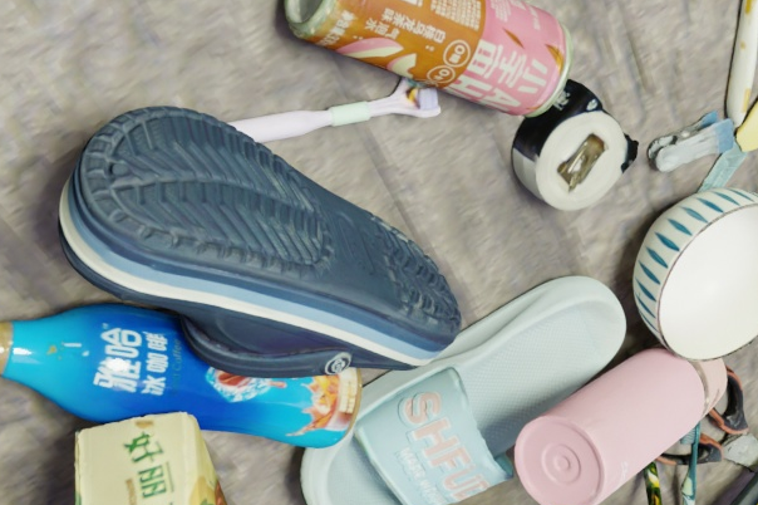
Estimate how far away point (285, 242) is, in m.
0.544
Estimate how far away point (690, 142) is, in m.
0.729
